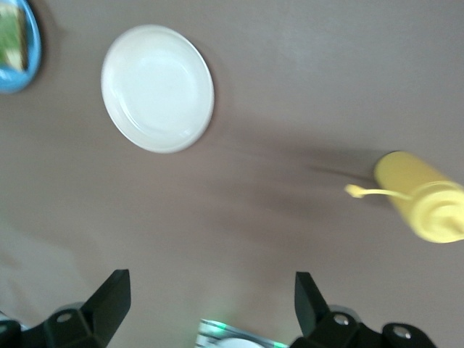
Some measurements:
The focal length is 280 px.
With depth held fixed, what translation aligns the gripper with the bottle?
Answer:
Right by 209 millimetres, up by 20 millimetres.
In its own camera frame, must the tool tip rise or drop to point straight at the cream plate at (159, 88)?
Answer:
Up.
If I'm looking through this camera, how far away is the cream plate?
Answer:
480 millimetres.
The cream plate, left of the hand or right of it?
Answer:
Left.
